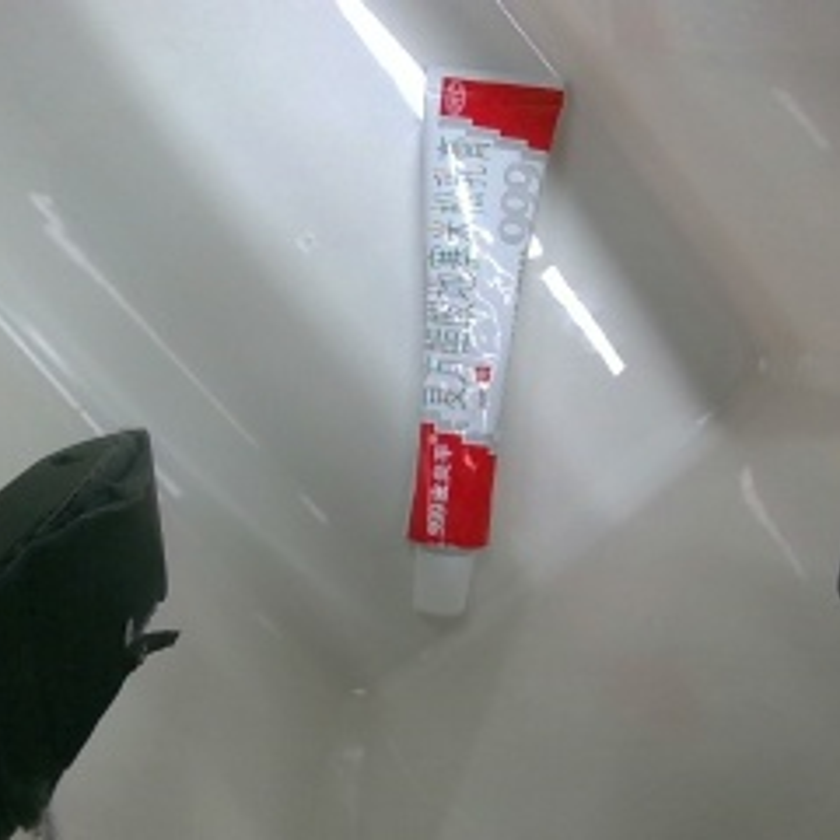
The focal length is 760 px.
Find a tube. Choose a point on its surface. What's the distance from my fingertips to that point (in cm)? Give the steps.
Where the fingertips would meet: at (499, 463), depth ≈ 11.2 cm
Tube: at (474, 330), depth ≈ 19.7 cm
Ahead = object depth - fingertip depth = 19.7 - 11.2 = 8.5 cm
Right of the fingertips ≈ 0.0 cm
Down from the fingertips ≈ -2.9 cm
Distance = √(ahead² + right² + down²) = √(8.5² + 0.0² + (-2.9)²) = 9.0 cm
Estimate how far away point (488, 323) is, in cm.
19.7
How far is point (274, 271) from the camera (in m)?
0.20
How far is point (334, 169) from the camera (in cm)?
19.3
